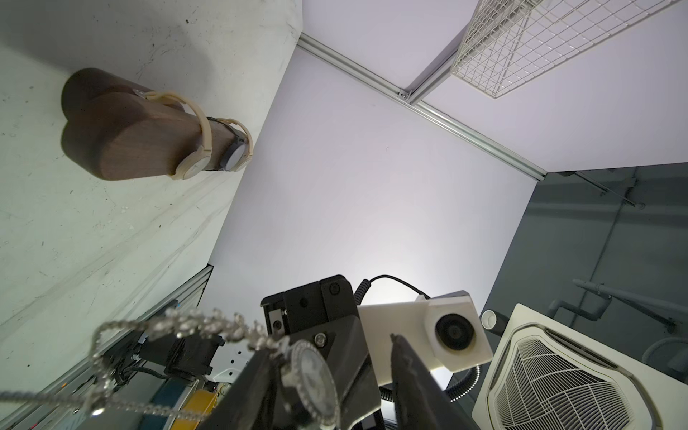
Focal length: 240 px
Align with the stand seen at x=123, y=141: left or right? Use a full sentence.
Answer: The stand lies to the gripper's left.
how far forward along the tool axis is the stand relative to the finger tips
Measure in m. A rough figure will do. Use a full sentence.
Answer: To be level with the stand, the gripper must still advance 0.08 m.
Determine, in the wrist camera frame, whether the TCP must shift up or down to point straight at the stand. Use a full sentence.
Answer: In the camera picture, the vertical way to aim at the stand is up.
